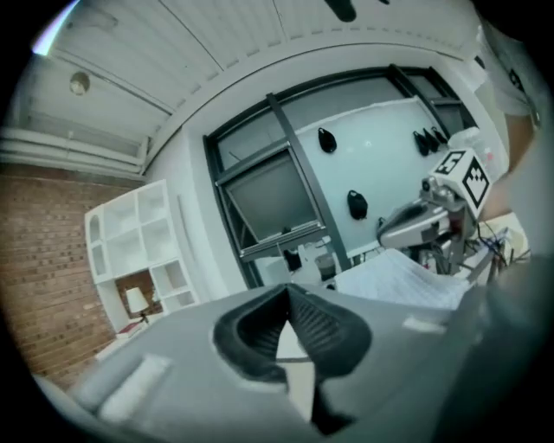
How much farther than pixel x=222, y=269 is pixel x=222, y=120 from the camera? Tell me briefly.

Behind pixel x=222, y=269, at a greater camera distance, sits pixel x=222, y=120, by 0.258 m.

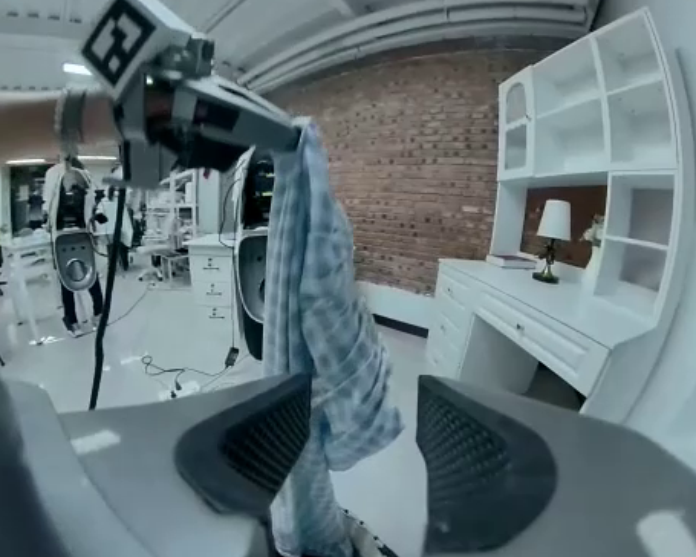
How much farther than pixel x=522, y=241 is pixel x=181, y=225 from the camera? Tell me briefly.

Behind pixel x=522, y=241, at a greater camera distance, sits pixel x=181, y=225, by 1.488 m.

